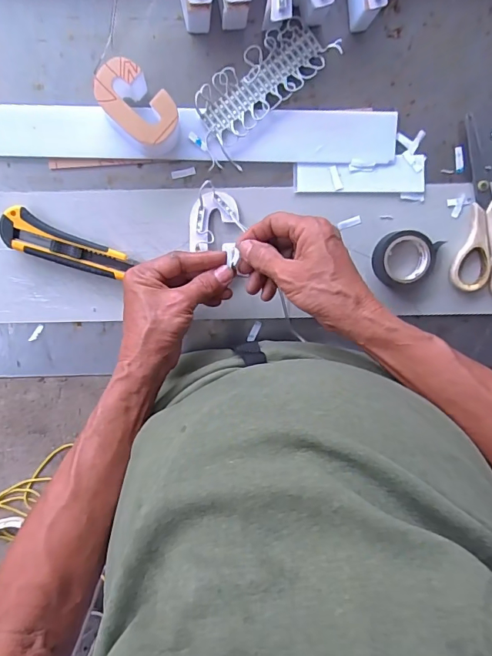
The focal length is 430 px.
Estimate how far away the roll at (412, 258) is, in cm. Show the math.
Opposite edges: (371, 258), (436, 258)
Physical size: about 6.8 cm
Apparent size = 436 - 371 = 65 px
Distance = focal length * physical size / apparent size = 430 * 6.8 / 65 = 45.0 cm
